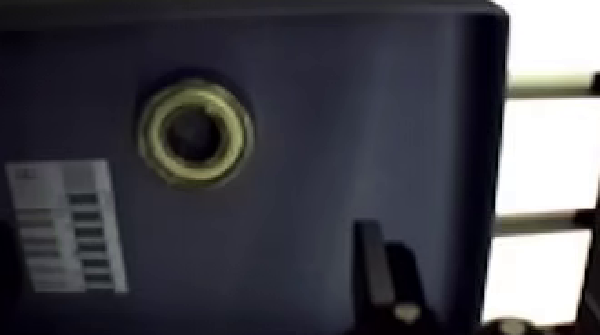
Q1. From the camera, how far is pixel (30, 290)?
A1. roughly 23.4 cm

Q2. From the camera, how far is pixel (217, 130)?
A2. roughly 20.7 cm

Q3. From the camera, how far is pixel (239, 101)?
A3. roughly 19.9 cm

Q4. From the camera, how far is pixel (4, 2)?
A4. roughly 19.9 cm

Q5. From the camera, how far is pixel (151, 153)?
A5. roughly 20.3 cm

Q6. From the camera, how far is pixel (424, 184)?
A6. roughly 21.9 cm

